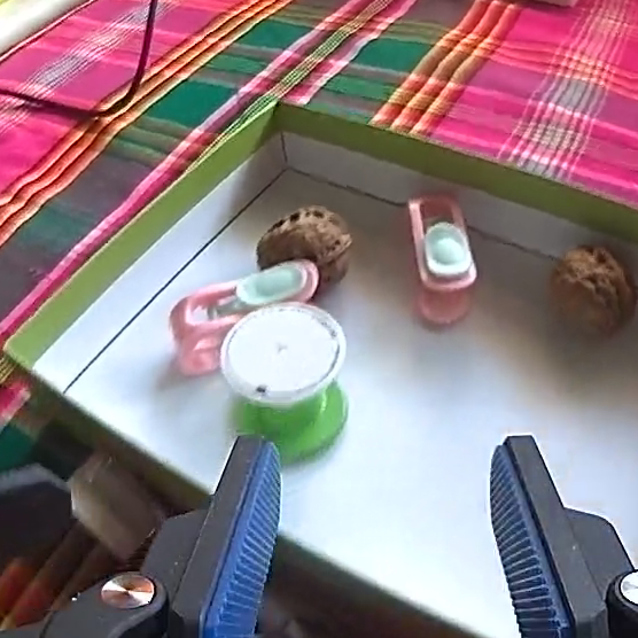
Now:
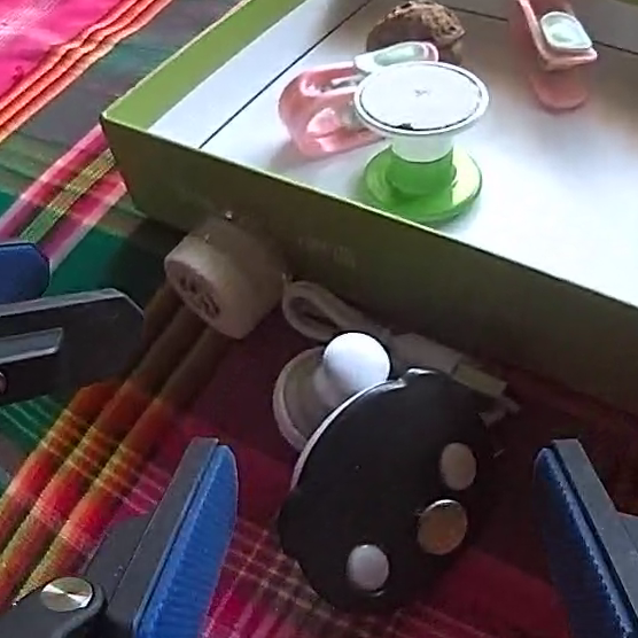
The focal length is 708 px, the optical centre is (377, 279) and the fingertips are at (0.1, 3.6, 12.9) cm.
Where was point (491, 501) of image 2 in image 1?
out of view
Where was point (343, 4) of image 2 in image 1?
[249, 185]
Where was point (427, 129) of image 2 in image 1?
[281, 392]
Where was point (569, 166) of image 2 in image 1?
[437, 395]
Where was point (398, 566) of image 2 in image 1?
out of view
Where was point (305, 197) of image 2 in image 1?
[164, 469]
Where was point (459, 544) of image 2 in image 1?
out of view
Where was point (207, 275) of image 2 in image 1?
[86, 521]
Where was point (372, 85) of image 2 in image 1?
[241, 333]
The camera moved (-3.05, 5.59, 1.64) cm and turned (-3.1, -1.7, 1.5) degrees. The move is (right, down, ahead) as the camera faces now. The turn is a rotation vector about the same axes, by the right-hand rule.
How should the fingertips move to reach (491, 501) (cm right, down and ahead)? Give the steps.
Match in image 1: out of view, so can't triangulate
Depth by eye ~ 14.0 cm
Right of the camera ~ 2.4 cm
Down from the camera ~ 4.6 cm
From the fingertips = (right, down, depth) - fingertips = (2.4, 4.6, 14.0) - (0.1, 3.6, 12.9) = (2.3, 1.0, 1.1) cm
Would the fingertips close on that exact spot? maybe
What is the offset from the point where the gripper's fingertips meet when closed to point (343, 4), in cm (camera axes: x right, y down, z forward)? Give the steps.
Match in image 1: (249, 185)
Lens distortion: too large to triangulate
Depth by eye ~ 25.7 cm
Right of the camera ~ -1.3 cm
Down from the camera ~ -10.6 cm
From the fingertips = (right, down, depth) - fingertips = (-1.3, -10.6, 25.7) - (0.1, 3.6, 12.9) = (-1.4, -14.2, 12.8) cm
Would the fingertips close on that exact spot? no
